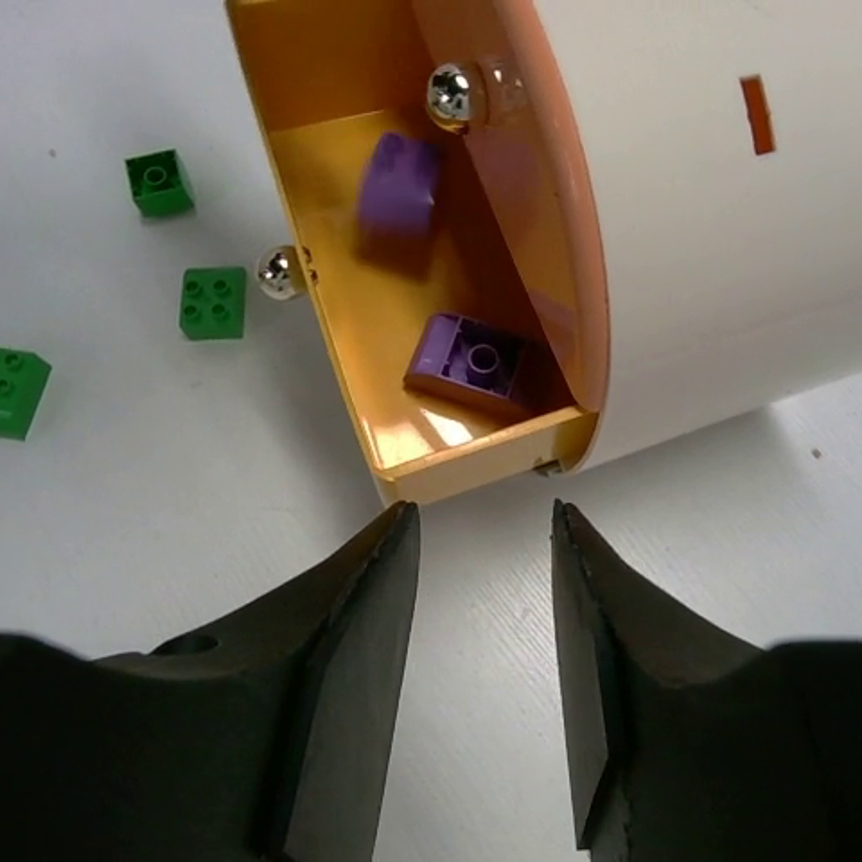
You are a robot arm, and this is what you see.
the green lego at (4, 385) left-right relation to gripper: left
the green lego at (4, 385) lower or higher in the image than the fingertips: higher
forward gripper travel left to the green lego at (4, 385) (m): 0.188
